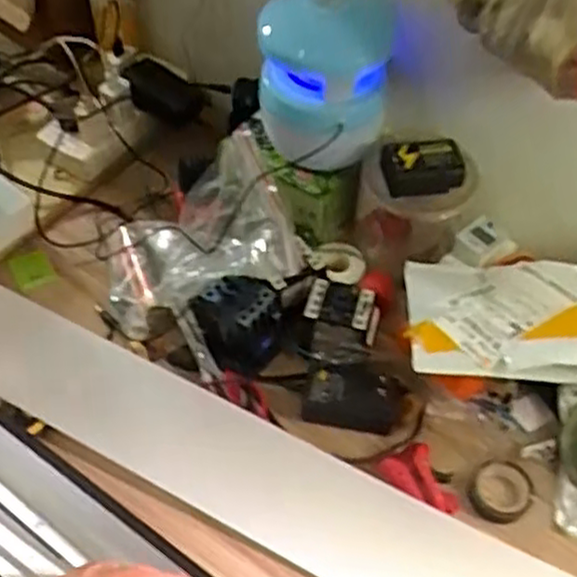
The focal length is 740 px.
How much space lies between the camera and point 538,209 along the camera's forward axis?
2.477 ft

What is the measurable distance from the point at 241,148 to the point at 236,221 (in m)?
0.087

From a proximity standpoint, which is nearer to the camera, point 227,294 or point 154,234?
point 227,294

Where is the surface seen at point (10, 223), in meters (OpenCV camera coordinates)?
(-0.295, -0.068, 0.801)

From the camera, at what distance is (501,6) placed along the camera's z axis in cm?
57.8

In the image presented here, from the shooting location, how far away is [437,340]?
25.39 inches

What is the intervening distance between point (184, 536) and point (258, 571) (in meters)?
0.068

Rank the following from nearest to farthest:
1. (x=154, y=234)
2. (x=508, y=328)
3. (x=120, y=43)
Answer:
(x=508, y=328) → (x=154, y=234) → (x=120, y=43)

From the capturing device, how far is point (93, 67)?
0.918 metres

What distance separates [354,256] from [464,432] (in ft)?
0.724

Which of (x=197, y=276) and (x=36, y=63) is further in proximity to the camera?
(x=36, y=63)

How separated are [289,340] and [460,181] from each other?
8.79 inches

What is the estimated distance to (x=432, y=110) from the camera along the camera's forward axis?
72.6cm

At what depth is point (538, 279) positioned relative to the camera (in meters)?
0.702

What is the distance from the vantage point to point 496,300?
684 mm

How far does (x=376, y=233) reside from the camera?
803mm

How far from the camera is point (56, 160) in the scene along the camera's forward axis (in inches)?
33.03

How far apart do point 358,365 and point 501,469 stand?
15.9 centimetres

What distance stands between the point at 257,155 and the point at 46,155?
248 millimetres

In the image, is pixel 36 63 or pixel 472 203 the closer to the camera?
pixel 472 203

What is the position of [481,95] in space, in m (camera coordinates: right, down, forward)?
(0.178, -0.177, 0.694)

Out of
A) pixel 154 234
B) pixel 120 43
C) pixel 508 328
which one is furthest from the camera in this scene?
pixel 120 43

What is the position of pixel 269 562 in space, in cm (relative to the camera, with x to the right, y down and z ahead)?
(-1.6, 22.3, 59.1)
